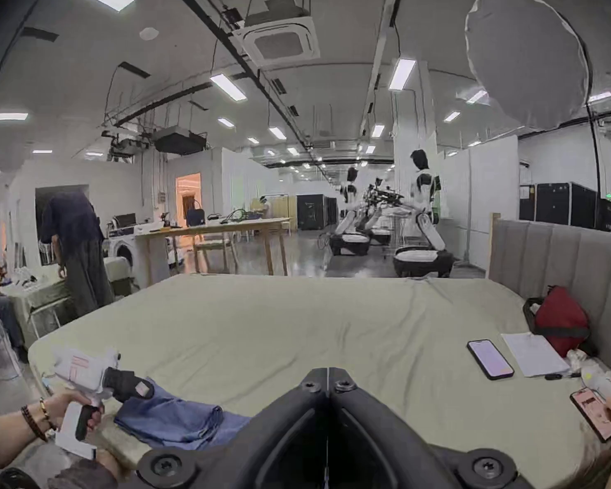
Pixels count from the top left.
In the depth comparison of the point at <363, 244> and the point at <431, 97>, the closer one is the point at <363, 244>.
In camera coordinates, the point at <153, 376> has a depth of 0.45 metres.
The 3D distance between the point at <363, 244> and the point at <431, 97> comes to 4.84 metres.
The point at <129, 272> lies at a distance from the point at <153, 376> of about 1.95 metres.
